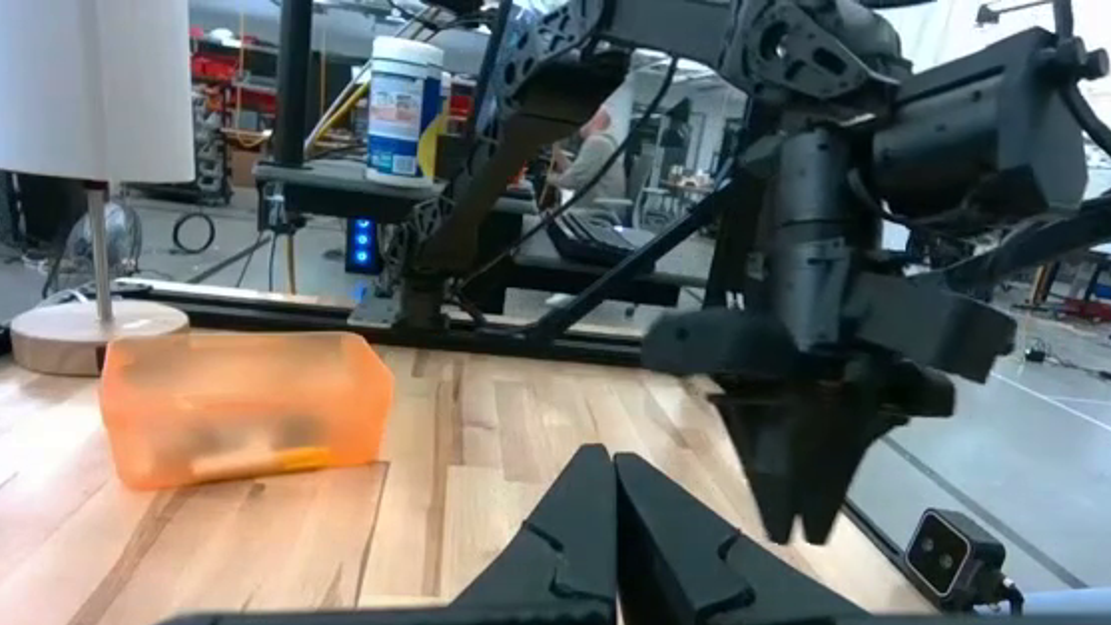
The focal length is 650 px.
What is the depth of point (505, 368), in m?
0.70
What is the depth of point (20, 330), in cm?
54.2
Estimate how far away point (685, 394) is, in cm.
70.9
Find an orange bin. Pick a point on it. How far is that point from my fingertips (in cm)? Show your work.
Where the fingertips would meet: pixel (620, 479), depth ≈ 11.0 cm
Orange bin: pixel (228, 406), depth ≈ 42.0 cm
Ahead = object depth - fingertip depth = 42.0 - 11.0 = 31.0 cm
Right of the fingertips ≈ -22.7 cm
Down from the fingertips ≈ 0.7 cm
Straight-line distance = sqrt(ahead^2 + right^2 + down^2) = sqrt(31.0^2 + (-22.7)^2 + 0.7^2) = 38.4 cm
